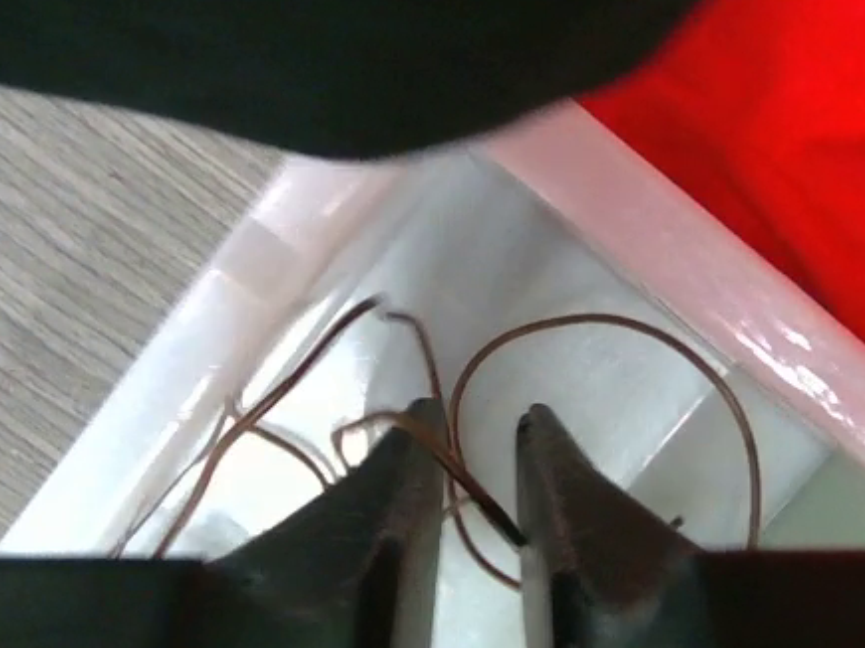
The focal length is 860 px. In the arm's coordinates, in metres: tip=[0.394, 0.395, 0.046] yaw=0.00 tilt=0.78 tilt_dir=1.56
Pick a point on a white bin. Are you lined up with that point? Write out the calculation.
White bin: pixel (518, 229)
Where the gripper would land if it went straight down: (475, 392)
Gap right in the image ≈ 0.008 m
Gap up in the image ≈ 0.032 m
Image right, in the arm's axes = (cos(yaw), sin(yaw)) = (cos(0.00), sin(0.00)) = (1.000, 0.000)
Image up, in the arm's axes = (-sin(yaw), cos(yaw)) = (0.000, 1.000)
Move = gap right * image right + gap up * image up = 0.008 * (1.000, 0.000) + 0.032 * (0.000, 1.000) = (0.008, 0.032) m
Goal = tip + move = (0.394, 0.395) + (0.008, 0.032) = (0.402, 0.427) m
Distance to move = sqrt(0.008^2 + 0.032^2) = 0.033 m
Lined up (within 0.02 m)? 0.033 >= 0.02, so no
